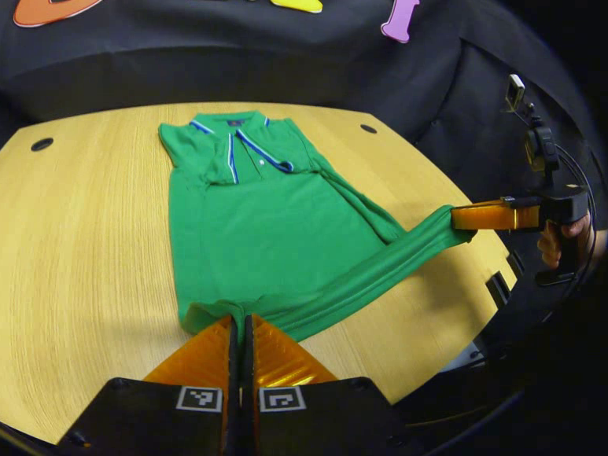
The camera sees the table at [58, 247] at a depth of 17.8 cm.
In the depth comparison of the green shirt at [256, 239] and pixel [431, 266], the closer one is the green shirt at [256, 239].
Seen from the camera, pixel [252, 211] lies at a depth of 30.3 cm.
